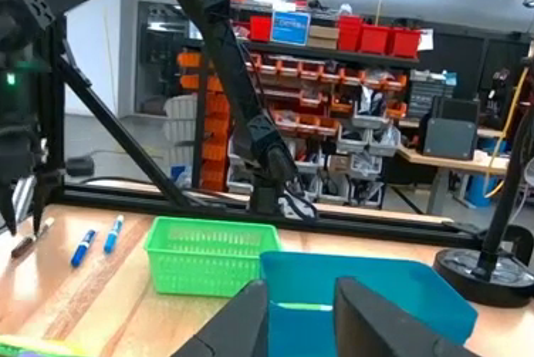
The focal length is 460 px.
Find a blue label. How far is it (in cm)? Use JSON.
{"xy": [289, 22], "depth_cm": 211.6}
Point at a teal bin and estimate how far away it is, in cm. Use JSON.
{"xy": [301, 273], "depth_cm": 49.5}
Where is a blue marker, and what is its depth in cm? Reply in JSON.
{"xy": [90, 235], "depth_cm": 61.8}
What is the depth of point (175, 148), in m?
2.677
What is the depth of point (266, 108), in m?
0.720
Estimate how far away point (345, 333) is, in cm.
9.3
